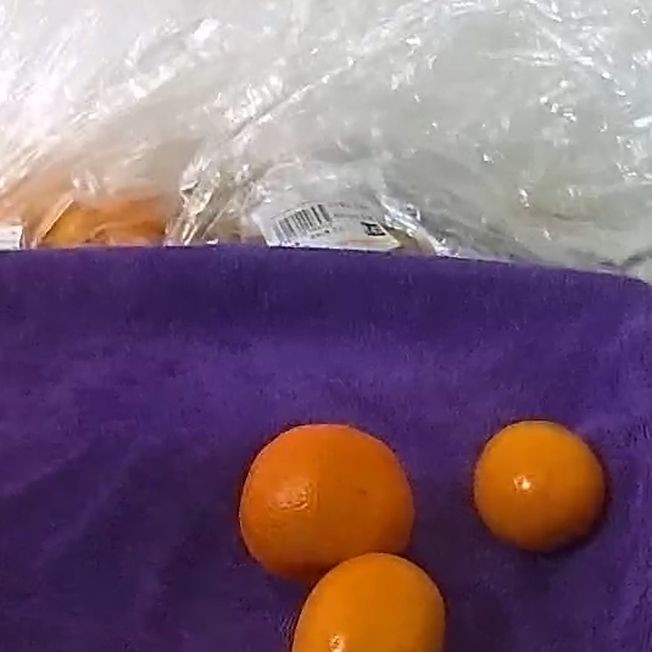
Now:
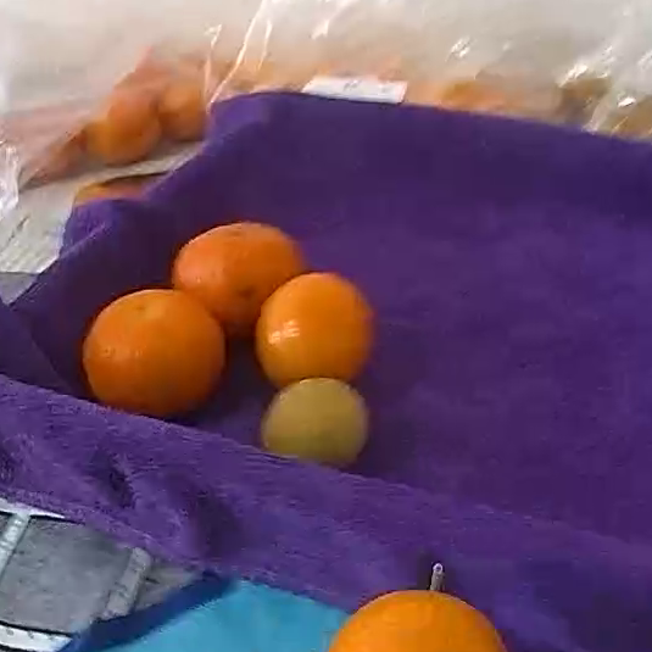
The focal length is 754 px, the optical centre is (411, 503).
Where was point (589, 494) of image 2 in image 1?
[0, 637]
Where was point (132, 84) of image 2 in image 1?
out of view
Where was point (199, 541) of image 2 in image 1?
out of view
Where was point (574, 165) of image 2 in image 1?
[131, 284]
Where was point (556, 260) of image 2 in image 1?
[94, 389]
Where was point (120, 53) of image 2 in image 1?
out of view
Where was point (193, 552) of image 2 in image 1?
out of view
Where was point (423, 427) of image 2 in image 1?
out of view
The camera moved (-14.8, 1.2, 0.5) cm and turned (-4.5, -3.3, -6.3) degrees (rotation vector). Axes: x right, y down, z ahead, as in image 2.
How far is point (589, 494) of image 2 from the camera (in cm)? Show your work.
Same point in image 1: (0, 637)
Lens distortion: too large to triangulate
Depth ≈ 18.4 cm
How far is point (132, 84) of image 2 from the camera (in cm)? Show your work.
Same point in image 1: out of view, so can't triangulate
Depth ≈ 32.9 cm
